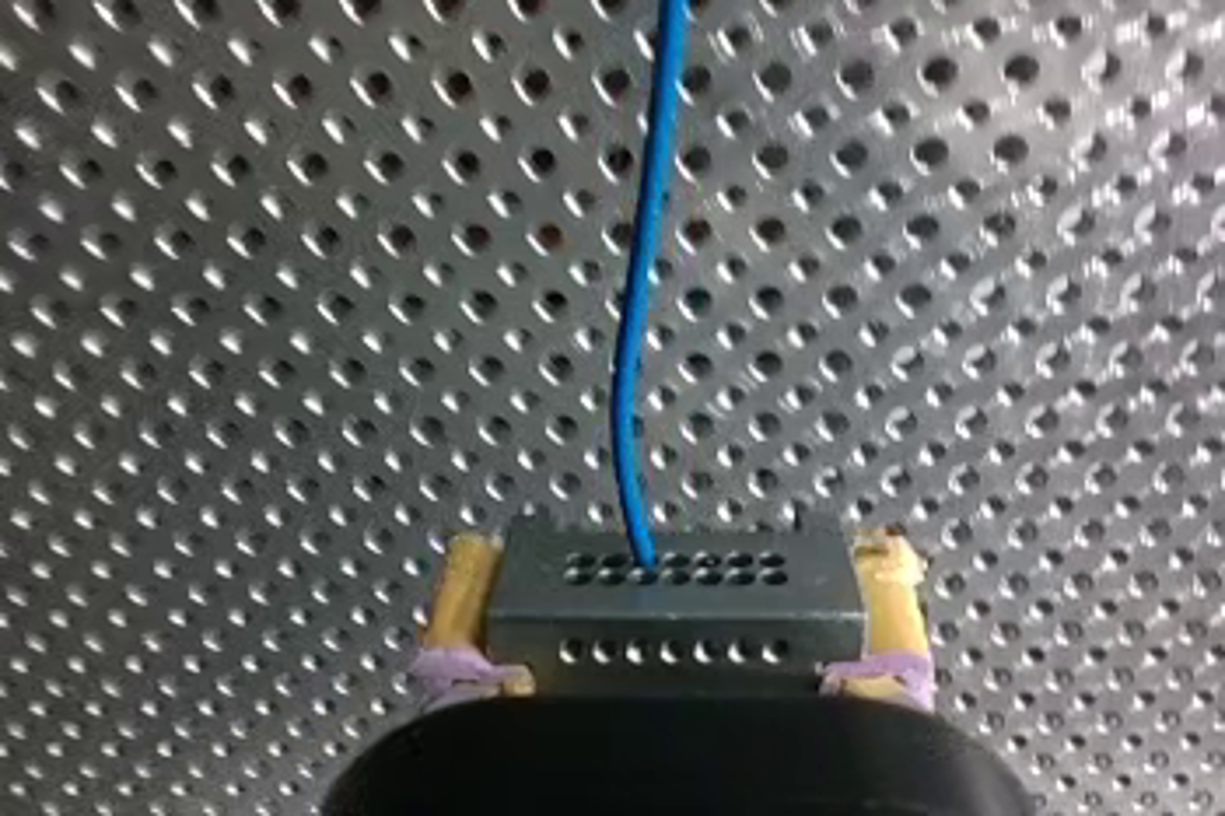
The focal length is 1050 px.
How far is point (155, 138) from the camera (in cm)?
27.1
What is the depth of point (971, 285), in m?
0.29
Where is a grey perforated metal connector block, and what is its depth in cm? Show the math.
Pixel: (719, 621)
Endpoints: (491, 604), (862, 604)
Size in the image = 862 - 491 = 371 px
Physical size ≈ 3.9 cm
Depth = focal length × physical size / size in the image = 1050 × 3.9 / 371 = 11.0 cm
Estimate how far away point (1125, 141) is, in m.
0.27
